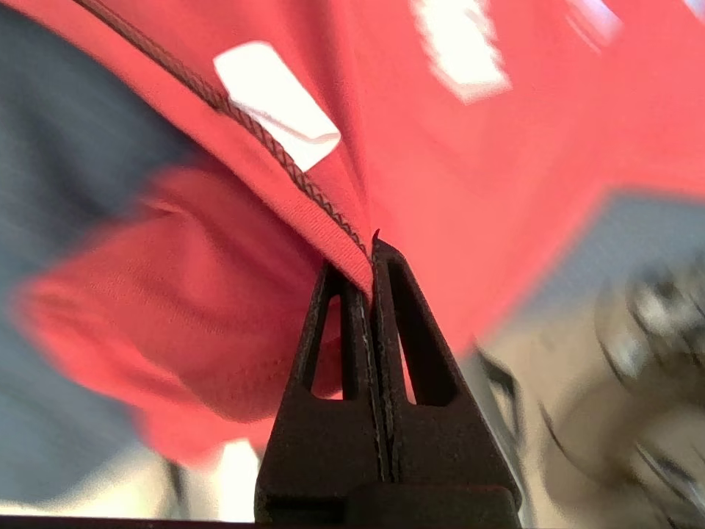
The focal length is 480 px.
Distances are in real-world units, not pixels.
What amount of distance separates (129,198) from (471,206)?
0.15 m

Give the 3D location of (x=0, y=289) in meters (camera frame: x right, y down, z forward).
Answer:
(-0.125, 0.009, 0.160)

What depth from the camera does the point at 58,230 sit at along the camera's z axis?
0.521 feet

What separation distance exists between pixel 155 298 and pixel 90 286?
2.4 cm

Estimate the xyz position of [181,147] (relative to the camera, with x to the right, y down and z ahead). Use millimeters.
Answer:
(-58, -39, 157)

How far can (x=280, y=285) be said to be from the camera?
16.0 cm

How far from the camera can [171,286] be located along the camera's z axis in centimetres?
15.8

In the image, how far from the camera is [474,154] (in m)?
0.21

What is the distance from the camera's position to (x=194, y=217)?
0.16 metres

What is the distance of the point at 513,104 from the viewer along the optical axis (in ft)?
0.71

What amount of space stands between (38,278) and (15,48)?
0.247ft

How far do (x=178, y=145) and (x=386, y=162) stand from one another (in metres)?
0.08

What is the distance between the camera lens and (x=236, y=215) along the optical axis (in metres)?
0.16

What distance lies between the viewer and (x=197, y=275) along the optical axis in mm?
159

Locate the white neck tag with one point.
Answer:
(277,105)
